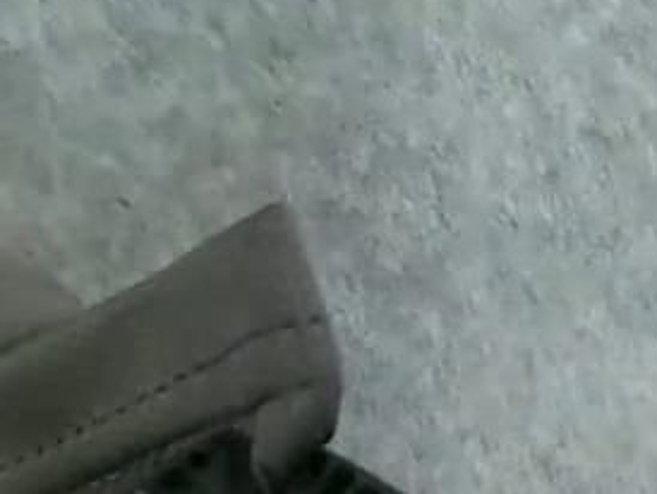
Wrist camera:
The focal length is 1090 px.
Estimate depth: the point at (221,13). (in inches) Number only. 9.0
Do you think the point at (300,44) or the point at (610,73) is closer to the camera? point at (300,44)
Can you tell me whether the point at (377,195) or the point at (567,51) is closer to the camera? point at (377,195)
